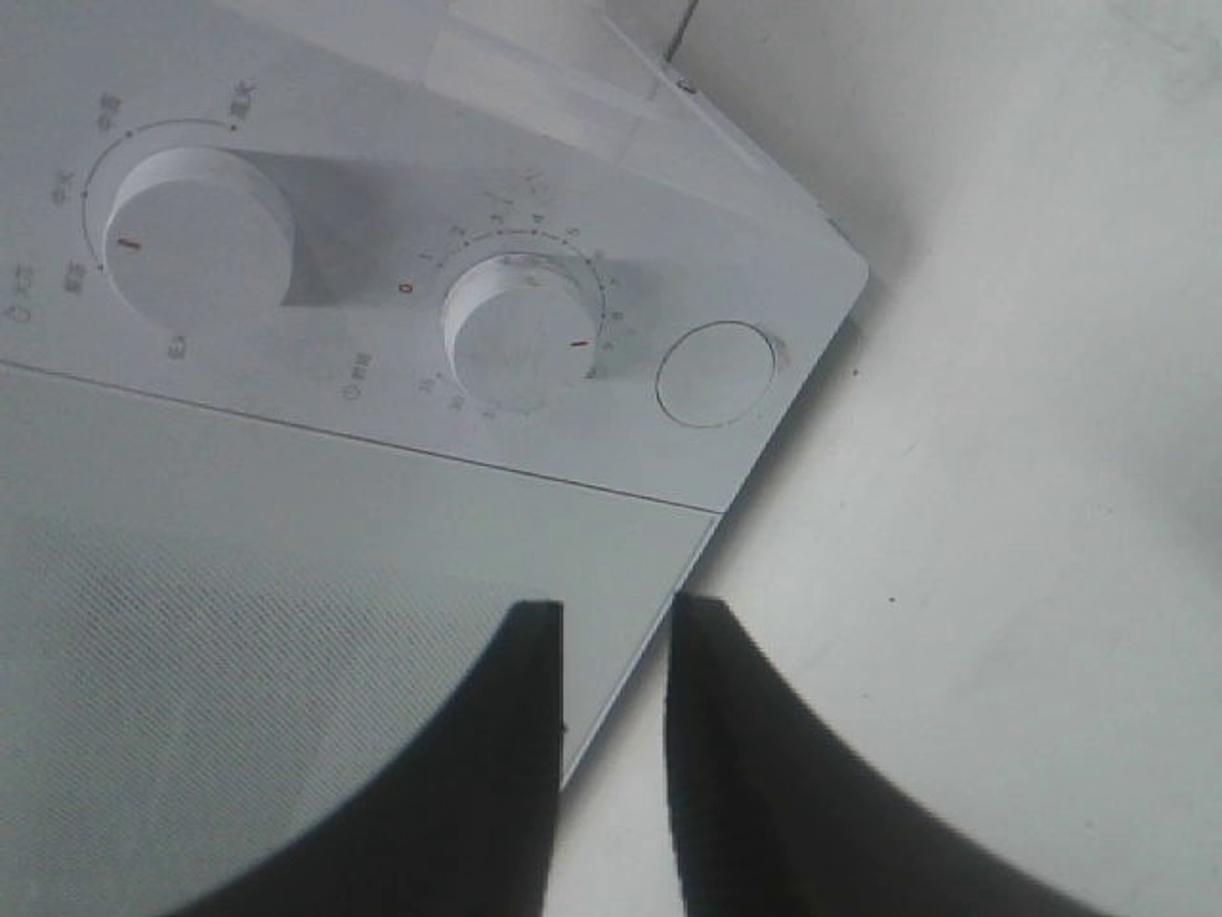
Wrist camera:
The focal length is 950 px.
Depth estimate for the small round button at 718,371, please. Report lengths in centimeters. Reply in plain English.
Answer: The distance between the lens and the small round button at 718,371 is 27.4 cm.
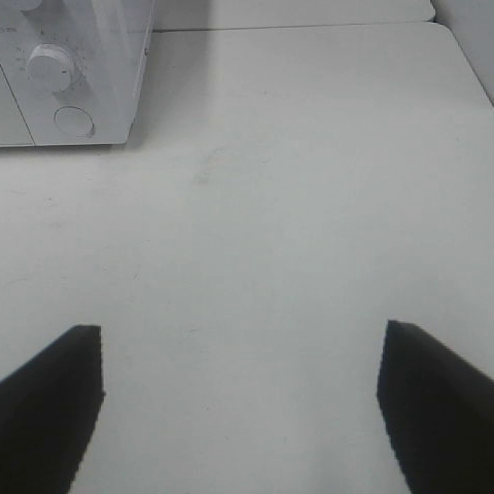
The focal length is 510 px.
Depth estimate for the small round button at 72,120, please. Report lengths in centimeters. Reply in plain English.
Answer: The distance between the lens and the small round button at 72,120 is 49.3 cm.
